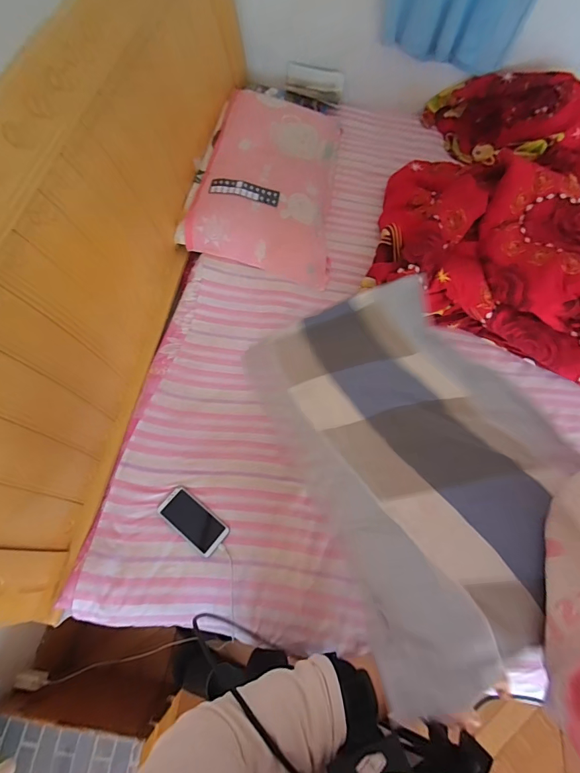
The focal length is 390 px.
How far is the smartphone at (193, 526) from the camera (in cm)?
84.5
